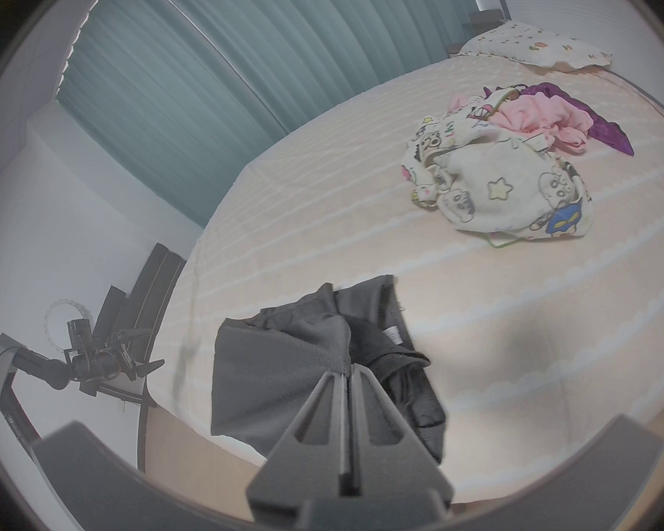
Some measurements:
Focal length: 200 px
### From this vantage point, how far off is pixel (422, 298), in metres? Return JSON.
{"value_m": 0.196}

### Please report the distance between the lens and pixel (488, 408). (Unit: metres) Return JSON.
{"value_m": 0.110}

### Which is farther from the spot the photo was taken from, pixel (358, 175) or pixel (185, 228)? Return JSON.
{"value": "pixel (185, 228)"}

